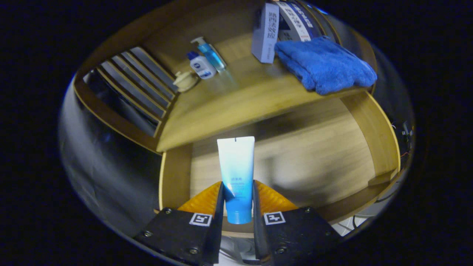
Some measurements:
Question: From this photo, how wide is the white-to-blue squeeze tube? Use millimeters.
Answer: 34 mm

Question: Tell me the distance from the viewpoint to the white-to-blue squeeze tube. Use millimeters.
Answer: 122 mm

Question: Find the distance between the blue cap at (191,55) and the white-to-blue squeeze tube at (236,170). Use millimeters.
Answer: 392 mm

